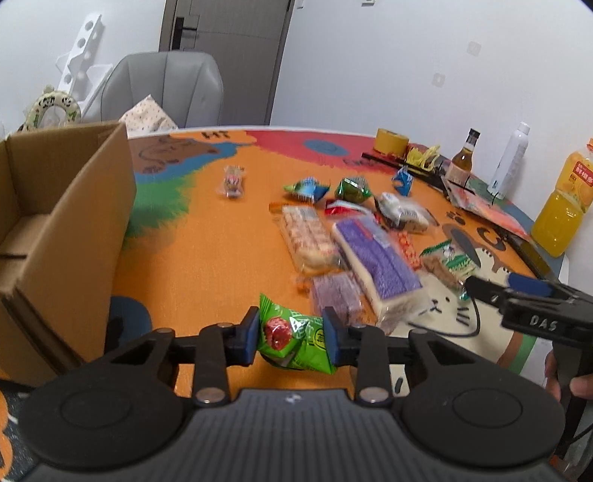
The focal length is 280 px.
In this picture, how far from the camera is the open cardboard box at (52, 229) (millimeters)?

Approximately 89 millimeters

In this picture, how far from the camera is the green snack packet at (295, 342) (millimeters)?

Approximately 134 millimeters

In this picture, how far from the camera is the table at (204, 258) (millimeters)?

Approximately 234 millimeters

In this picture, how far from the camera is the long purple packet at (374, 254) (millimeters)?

Approximately 237 millimeters

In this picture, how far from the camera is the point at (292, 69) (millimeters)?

Approximately 1653 millimeters

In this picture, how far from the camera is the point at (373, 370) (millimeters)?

Approximately 71 millimeters

